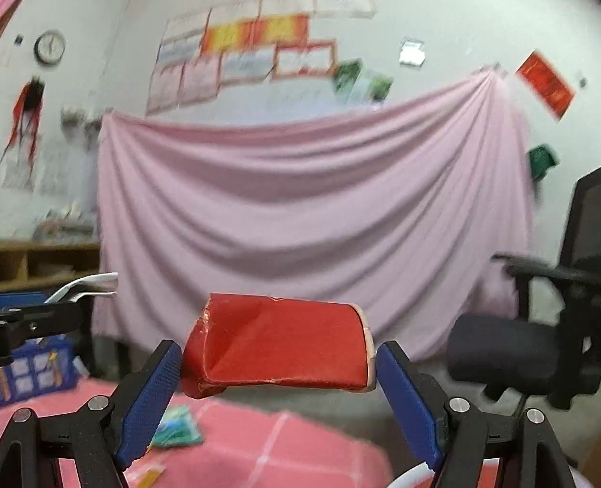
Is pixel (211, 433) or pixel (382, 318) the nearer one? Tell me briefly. I'd say pixel (211, 433).
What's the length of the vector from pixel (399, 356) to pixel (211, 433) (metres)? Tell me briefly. Around 0.302 metres.
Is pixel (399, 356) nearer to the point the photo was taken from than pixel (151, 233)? yes
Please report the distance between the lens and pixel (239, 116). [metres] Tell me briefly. Roughly 1.154 metres from the viewpoint.
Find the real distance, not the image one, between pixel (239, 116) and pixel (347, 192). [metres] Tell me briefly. My estimate is 0.561 metres.
